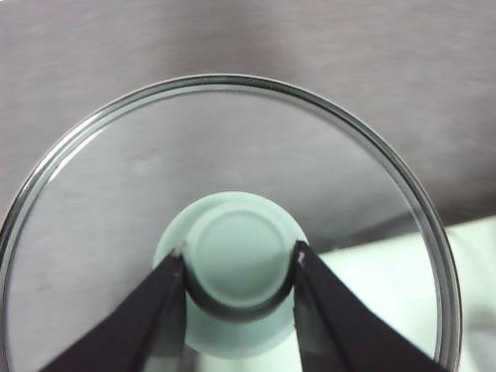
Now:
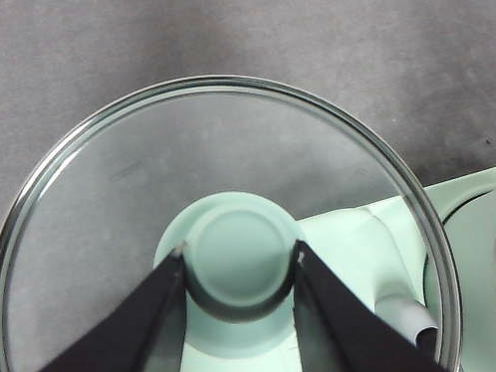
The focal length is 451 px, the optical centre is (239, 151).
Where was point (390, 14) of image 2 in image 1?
[465, 33]
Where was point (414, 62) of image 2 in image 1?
[491, 83]
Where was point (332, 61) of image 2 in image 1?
[403, 80]
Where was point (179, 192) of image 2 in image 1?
hidden
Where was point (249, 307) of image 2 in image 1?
moved
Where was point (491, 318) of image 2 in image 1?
out of view
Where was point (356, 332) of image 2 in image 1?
on the gripper
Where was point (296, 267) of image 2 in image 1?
on the gripper
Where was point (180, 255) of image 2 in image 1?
on the gripper
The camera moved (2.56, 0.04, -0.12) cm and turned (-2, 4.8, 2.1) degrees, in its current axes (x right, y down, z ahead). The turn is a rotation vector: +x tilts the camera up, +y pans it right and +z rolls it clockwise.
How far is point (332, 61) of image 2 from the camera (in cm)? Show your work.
Same point in image 1: (403, 80)
Lens distortion: small
With the camera's turn undone = (403, 80) rotated by (2, -4.8, -2.1) degrees = (359, 61)
Disparity in x = 359 - 332 = 27 px
Pixels from centre = 359 - 239 = 120 px
Depth = (focal length × move right - pixels from centre × move ahead) / disparity = (451 × 2.56 - 120 × (-0.12)) / 27 = (1154.56 - (-14.4)) / 27 = 1168.96 / 27 = 43.3 cm
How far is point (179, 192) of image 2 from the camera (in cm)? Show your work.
Same point in image 1: hidden, so can't triangulate
Depth ≈ 36.6 cm
